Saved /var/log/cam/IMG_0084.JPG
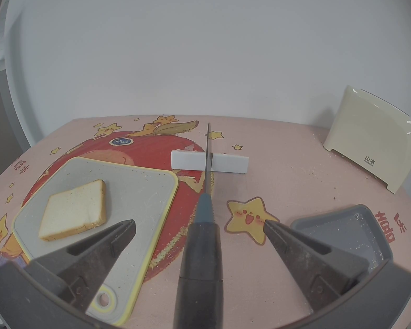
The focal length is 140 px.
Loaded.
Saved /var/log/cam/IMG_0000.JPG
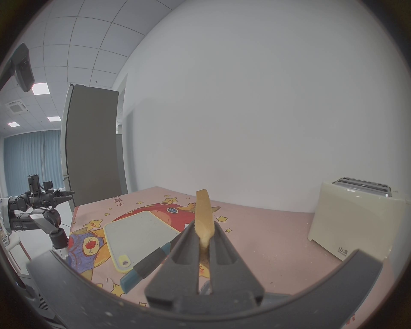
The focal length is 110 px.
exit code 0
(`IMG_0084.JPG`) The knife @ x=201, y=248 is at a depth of 6 cm.
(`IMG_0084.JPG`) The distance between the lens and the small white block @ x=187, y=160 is 20 cm.
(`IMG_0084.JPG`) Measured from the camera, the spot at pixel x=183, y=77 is 34 cm away.
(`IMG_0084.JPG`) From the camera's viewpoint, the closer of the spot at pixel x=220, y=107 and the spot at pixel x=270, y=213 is the spot at pixel x=270, y=213.
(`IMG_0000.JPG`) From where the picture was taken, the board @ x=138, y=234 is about 28 cm away.
